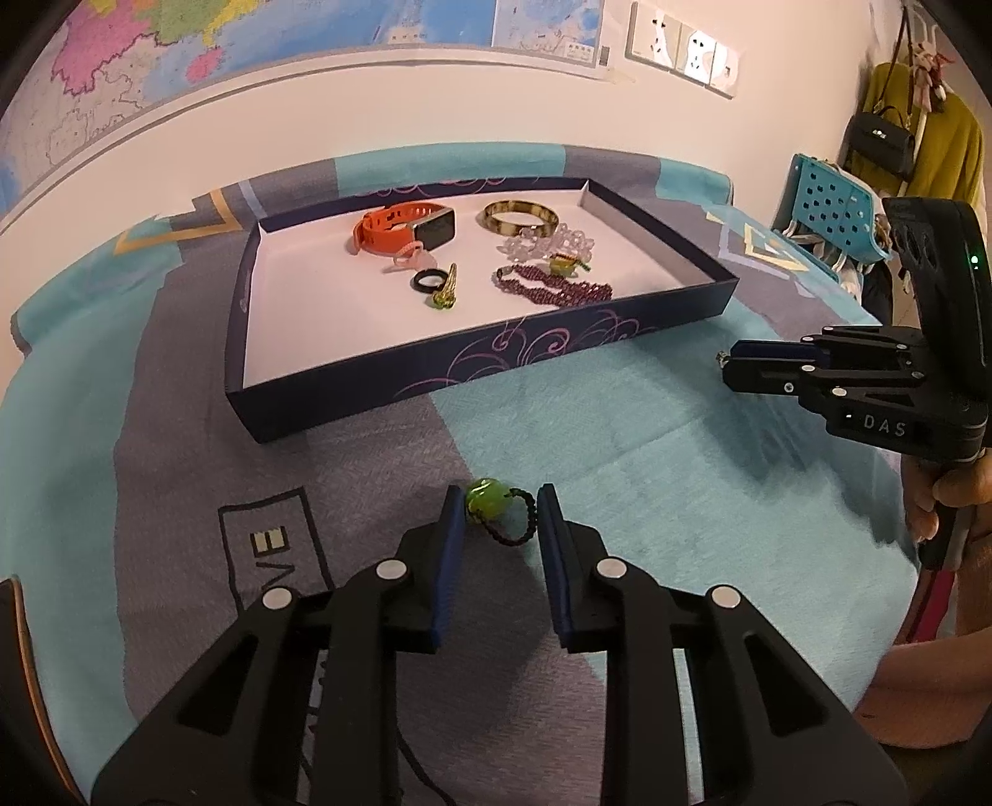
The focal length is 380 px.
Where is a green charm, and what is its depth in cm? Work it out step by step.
Pixel: (487, 496)
Edges: (487, 478), (489, 521)
Span in the image = sqrt((489 - 487)^2 + (521 - 478)^2) = 43 px
Real span ≈ 1.4 cm
Distance = focal length * real span / span in the image = 380 * 1.4 / 43 = 12.4 cm
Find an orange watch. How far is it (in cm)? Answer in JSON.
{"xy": [401, 233], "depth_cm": 22.0}
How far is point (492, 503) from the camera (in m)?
0.121
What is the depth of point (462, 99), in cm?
29.3
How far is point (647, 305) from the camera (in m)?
0.186
